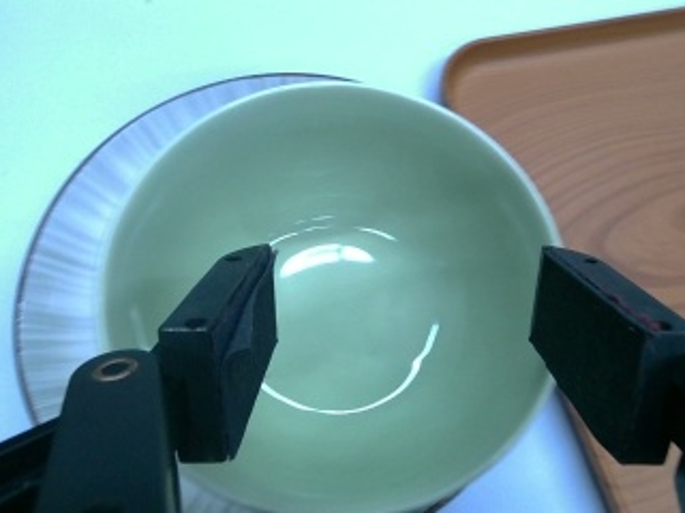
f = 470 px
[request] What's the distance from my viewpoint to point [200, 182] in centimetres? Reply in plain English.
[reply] Approximately 15.1 cm.
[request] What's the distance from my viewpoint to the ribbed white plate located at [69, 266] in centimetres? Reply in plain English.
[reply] Approximately 17.4 cm.
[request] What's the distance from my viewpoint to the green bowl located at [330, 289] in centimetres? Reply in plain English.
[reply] Approximately 18.7 cm.
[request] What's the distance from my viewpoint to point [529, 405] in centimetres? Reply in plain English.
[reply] Approximately 12.9 cm.
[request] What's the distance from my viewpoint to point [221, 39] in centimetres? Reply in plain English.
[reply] Approximately 23.8 cm.
